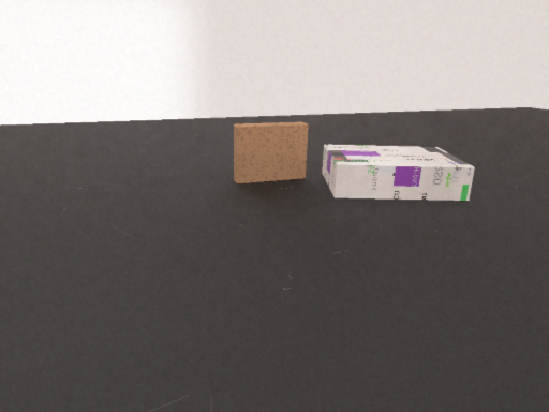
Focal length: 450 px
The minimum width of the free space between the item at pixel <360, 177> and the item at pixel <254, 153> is 1.7 cm.
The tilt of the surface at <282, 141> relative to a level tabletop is 90 degrees.
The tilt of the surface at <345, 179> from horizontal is 90 degrees.
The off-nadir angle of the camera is 71 degrees.
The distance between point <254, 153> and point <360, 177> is 8.6 cm.
